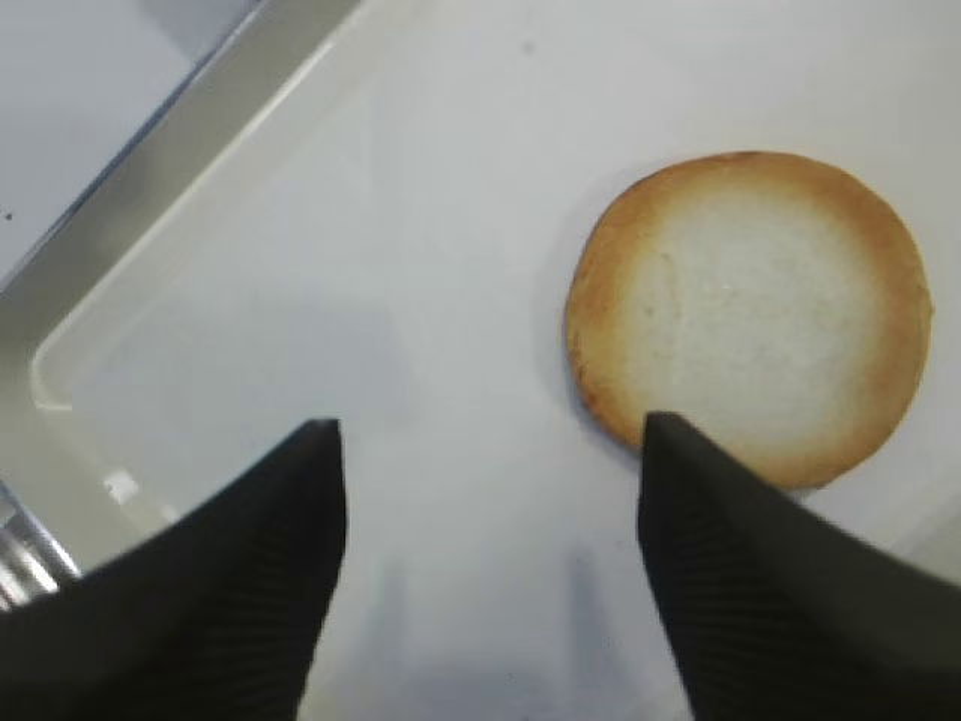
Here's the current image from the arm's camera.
Q: Quick one: lateral offset from the jaws to the tray at pixel (x=358, y=262), in cm? Round it. Answer in a sentence.
A: The lateral move that lines the hand up with the tray at pixel (x=358, y=262) is 4 cm left.
Q: Along the gripper's pointing direction, would the tray at pixel (x=358, y=262) lie beyond a 20 cm advance?
A: nope
